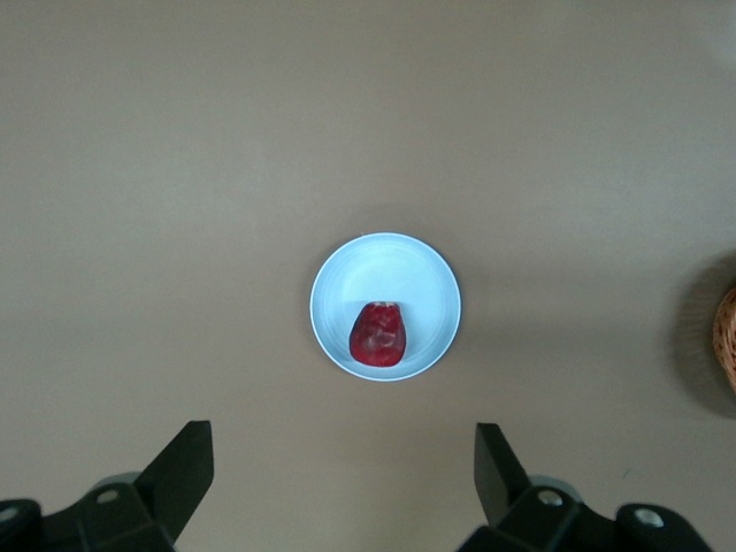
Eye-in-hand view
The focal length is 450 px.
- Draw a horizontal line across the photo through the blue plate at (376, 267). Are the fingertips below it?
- Yes.
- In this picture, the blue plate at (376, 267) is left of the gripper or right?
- Right.
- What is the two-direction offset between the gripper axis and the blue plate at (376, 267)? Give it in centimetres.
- 1.6 cm right and 4.2 cm up.
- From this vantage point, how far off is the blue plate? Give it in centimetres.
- 60.4 cm.
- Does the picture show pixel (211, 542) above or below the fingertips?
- Below.
